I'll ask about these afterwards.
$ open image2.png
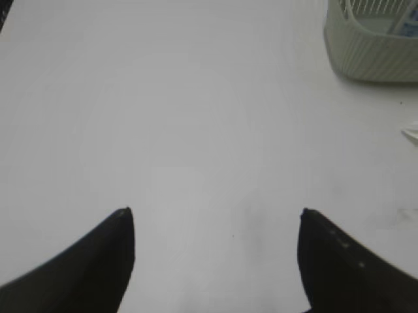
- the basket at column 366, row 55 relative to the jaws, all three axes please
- 19.9 centimetres to the right, 3.5 centimetres up and 33.7 centimetres forward from the fingertips.
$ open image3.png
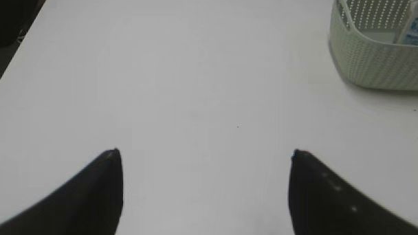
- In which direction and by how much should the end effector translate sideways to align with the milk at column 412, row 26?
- Should be 27.3 centimetres to the right.
